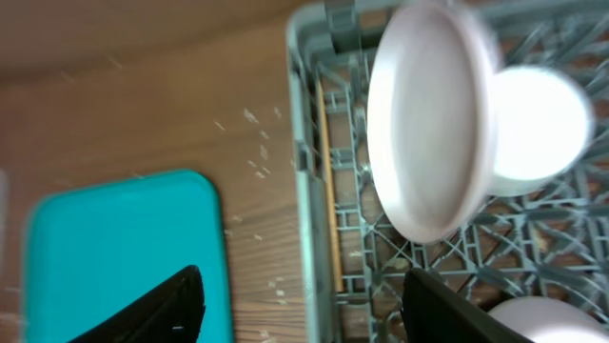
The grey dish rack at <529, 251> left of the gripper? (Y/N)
N
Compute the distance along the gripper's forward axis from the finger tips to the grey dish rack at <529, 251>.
0.172 meters
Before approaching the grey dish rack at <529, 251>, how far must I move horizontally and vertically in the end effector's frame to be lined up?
right: 0.224 meters, then down: 0.127 meters
